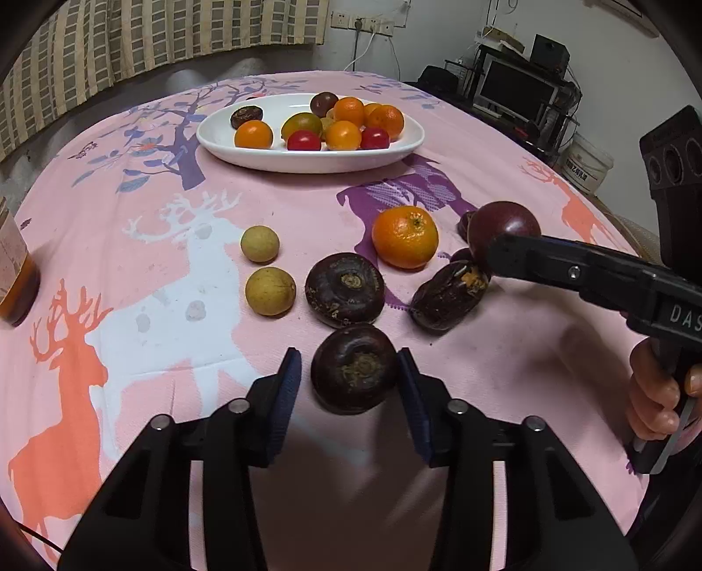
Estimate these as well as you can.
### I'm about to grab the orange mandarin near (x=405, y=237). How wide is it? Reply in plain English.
It's about 1.7 inches across.

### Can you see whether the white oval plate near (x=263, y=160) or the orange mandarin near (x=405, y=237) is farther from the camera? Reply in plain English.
The white oval plate.

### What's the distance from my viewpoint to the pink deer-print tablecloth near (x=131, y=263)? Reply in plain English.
Its depth is about 5.7 inches.

